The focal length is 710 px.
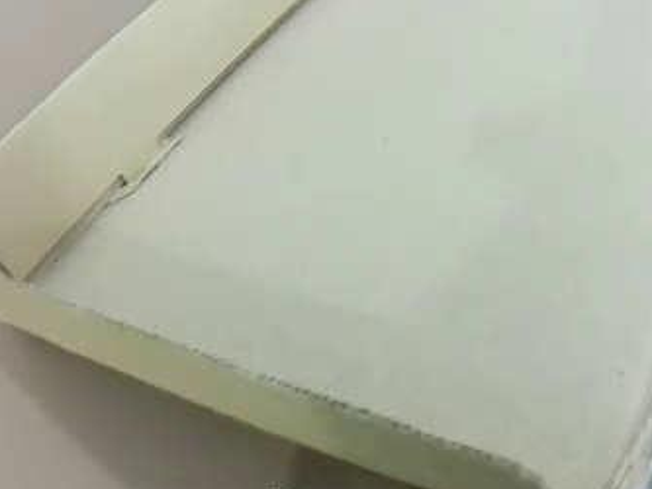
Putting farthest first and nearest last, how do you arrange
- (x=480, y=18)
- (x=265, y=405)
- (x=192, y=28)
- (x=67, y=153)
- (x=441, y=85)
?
(x=192, y=28), (x=67, y=153), (x=480, y=18), (x=441, y=85), (x=265, y=405)

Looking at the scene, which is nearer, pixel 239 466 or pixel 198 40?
pixel 239 466

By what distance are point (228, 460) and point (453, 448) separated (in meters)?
0.130

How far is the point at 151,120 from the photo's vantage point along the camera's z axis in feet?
0.913

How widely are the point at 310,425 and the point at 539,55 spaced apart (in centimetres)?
13.0

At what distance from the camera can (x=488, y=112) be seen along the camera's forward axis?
7.25 inches

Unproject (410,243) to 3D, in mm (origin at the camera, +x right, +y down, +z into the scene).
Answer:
(19, 0, 160)

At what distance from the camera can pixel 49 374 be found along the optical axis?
22.8 cm

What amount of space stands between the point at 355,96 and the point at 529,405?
132mm

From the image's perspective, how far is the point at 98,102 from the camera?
0.258 metres

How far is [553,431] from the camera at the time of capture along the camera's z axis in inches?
4.49

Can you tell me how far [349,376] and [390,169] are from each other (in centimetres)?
6.8

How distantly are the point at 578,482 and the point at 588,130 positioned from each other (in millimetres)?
89

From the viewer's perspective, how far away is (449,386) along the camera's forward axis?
12.5 centimetres

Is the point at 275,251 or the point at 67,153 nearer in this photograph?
the point at 275,251

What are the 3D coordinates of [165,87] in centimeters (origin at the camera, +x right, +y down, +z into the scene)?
(-6.5, -6.5, 28.2)

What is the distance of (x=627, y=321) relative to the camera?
12.5 cm

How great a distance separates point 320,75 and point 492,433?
0.580ft

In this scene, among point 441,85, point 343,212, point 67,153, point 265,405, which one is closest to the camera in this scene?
point 265,405

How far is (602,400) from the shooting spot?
11.6 cm

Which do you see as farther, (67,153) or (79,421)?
(67,153)

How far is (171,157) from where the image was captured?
0.270 m

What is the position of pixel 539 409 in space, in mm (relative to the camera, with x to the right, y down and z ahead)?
(38, 28, 118)
